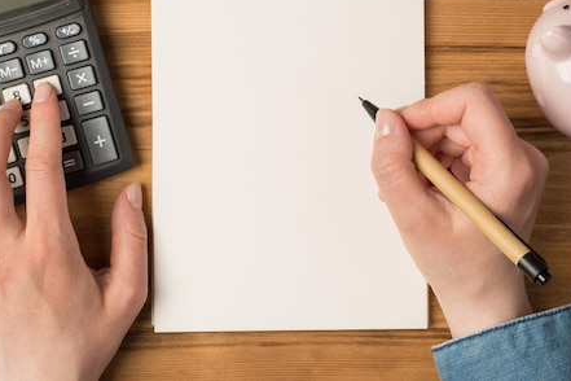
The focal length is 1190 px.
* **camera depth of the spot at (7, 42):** 648 mm.
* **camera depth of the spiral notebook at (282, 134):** 658 mm.
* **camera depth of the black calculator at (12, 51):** 648 mm.
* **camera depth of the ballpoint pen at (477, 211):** 590 mm.
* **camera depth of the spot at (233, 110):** 659 mm.
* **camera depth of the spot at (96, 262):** 664 mm.
